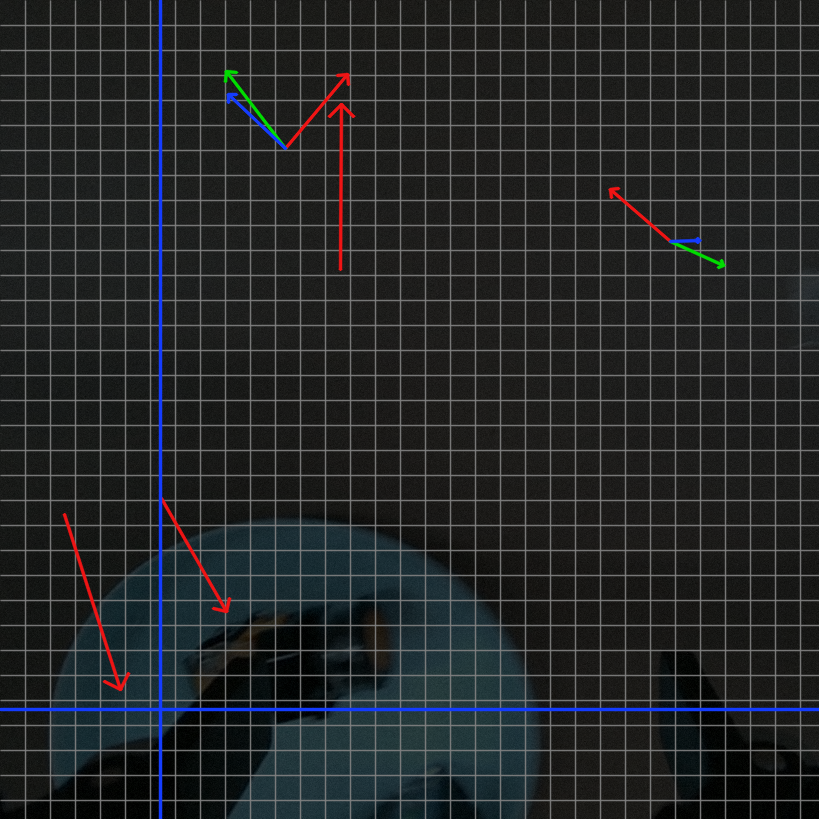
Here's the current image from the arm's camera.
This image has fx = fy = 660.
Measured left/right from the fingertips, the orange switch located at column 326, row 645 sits six centimetres to the left.
